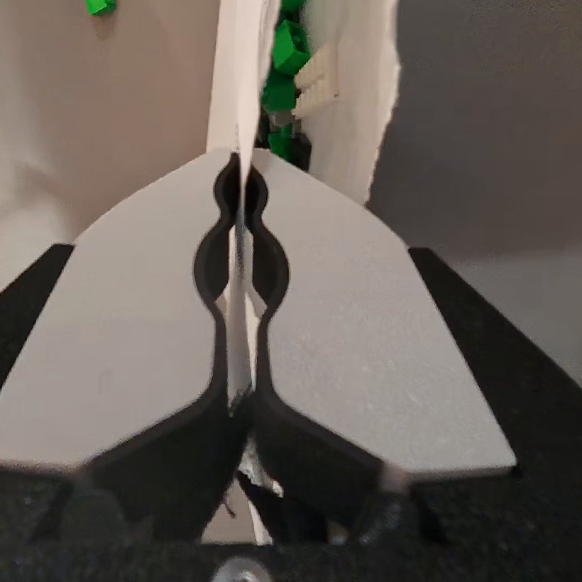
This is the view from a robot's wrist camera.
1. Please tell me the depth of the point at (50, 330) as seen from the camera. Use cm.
7.9 centimeters
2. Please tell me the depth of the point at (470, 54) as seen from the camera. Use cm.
22.4 centimeters
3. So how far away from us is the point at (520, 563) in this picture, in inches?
2.5 inches
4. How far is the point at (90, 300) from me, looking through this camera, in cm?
8.4 centimeters
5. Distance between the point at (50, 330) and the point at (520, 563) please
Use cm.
6.1 centimeters
